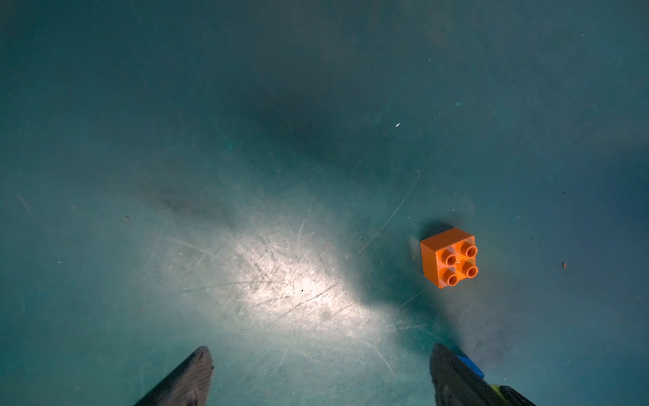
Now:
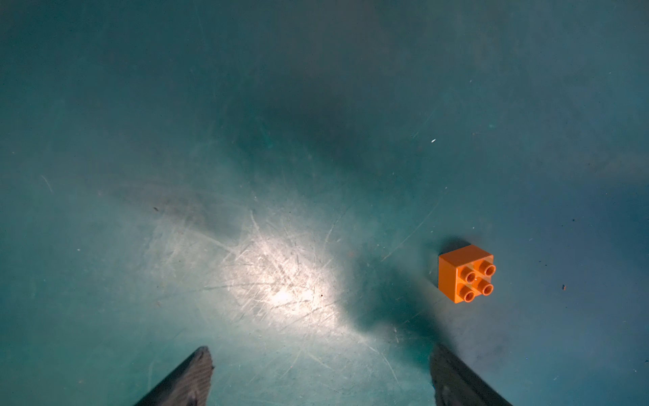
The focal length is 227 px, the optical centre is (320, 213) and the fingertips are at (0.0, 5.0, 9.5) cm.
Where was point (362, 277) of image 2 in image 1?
[342, 269]
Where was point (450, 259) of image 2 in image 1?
[430, 244]
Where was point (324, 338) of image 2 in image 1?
[311, 333]
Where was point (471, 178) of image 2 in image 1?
[444, 159]
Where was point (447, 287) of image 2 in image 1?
[430, 273]
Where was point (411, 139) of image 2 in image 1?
[374, 125]
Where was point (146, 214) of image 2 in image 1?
[119, 223]
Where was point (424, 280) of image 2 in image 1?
[408, 268]
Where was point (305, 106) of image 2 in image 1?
[261, 104]
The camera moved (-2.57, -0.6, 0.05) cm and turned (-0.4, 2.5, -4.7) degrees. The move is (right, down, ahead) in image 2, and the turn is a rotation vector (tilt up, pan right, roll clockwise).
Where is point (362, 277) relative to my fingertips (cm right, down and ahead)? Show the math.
Match in image 1: (342, 269)
Lens distortion: small
Corrected for the turn = (342, 269) rotated by (0.4, -2.5, 4.7) degrees = (327, 268)
Disparity in x = 327 - 362 = -35 px
Pixels from centre = 327 - 320 = 7 px
Depth = (focal length * move right - pixels from centre * move ahead) / disparity = (227 * (-2.57) - 7 * 0.05) / (-35) = (-583.39 - 0.35) / (-35) = -583.74 / (-35) = 16.7 cm
Right of the camera ≈ 3.1 cm
Down from the camera ≈ 4.4 cm
Offset = (right, down, depth) - fingertips = (3.1, 4.4, 16.7) - (0.0, 5.0, 9.5) = (3.1, -0.6, 7.2) cm
Between the fingers? no
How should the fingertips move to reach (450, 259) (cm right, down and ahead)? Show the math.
Match in image 1: (430, 244)
Lens distortion: small
Corrected for the turn = (430, 244) rotated by (0.4, -2.5, 4.7) degrees = (415, 250)
Disparity in x = 415 - 450 = -35 px
Pixels from centre = 415 - 320 = 95 px
Depth = (focal length * move right - pixels from centre * move ahead) / disparity = (227 * (-2.57) - 95 * 0.05) / (-35) = (-583.39 - 4.75) / (-35) = -588.14 / (-35) = 16.8 cm
Right of the camera ≈ 9.6 cm
Down from the camera ≈ 3.1 cm
Offset = (right, down, depth) - fingertips = (9.6, 3.1, 16.8) - (0.0, 5.0, 9.5) = (9.6, -1.9, 7.3) cm
Between the fingers? no
